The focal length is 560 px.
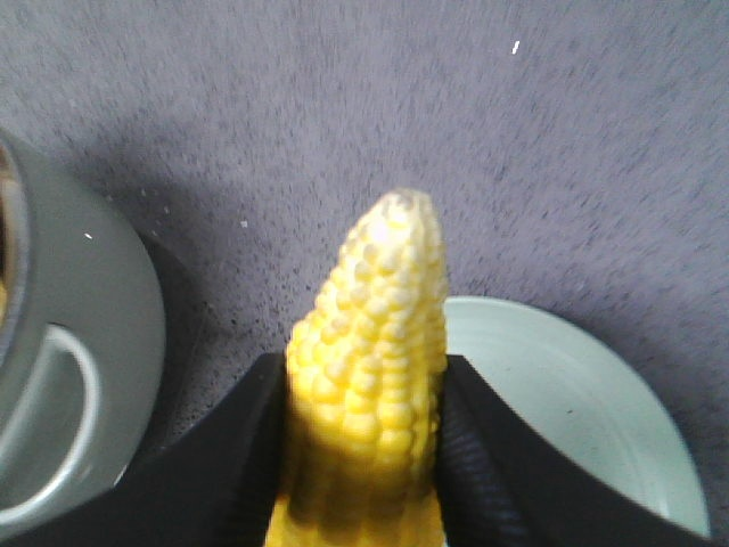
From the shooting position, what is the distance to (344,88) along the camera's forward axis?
408mm

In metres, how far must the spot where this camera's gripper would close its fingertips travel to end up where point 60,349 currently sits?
0.159

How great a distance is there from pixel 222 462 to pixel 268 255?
290mm

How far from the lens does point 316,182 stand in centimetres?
37.9

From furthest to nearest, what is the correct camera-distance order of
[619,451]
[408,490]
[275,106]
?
[275,106]
[619,451]
[408,490]

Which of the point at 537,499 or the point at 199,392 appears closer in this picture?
the point at 537,499

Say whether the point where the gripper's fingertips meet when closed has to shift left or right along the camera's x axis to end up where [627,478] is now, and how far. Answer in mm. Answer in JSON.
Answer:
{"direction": "right", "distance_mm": 120}

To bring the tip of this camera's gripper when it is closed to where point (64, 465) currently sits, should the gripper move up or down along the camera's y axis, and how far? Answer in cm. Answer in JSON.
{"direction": "down", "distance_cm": 4.5}

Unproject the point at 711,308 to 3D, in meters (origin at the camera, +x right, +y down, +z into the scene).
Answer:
(0.185, 0.027, 0.302)

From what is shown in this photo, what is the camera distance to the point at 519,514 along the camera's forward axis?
66 mm

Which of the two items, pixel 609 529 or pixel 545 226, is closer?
pixel 609 529

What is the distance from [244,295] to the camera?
353 millimetres

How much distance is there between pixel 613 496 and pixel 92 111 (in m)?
0.439

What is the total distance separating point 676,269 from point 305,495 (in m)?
0.279

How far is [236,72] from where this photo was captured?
0.427 meters

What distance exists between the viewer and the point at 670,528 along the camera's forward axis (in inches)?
2.47

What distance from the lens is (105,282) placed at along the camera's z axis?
0.273 metres

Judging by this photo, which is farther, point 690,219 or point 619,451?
point 690,219

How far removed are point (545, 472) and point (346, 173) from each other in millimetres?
317

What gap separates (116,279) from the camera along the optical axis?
0.932 ft

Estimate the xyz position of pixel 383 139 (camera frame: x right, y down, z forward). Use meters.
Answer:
(0.013, -0.081, 0.385)

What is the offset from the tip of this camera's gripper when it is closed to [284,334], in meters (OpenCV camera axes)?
(-0.048, 0.017, 0.218)

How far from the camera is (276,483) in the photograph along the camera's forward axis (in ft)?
0.354

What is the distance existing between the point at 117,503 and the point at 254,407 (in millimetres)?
29

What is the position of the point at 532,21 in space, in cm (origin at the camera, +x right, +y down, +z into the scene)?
(12.1, -17.0, 40.7)

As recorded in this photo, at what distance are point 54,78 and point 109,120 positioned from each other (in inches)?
2.80

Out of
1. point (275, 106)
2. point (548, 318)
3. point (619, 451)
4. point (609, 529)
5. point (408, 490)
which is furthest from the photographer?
point (275, 106)
